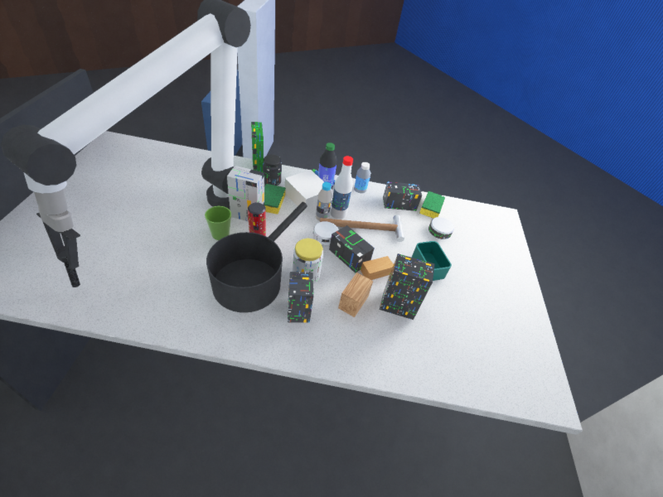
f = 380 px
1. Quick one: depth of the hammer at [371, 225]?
1302 mm
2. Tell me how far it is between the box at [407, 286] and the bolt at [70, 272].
866 mm
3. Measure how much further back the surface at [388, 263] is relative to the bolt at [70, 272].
204 mm
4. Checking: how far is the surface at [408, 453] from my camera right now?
1540 mm
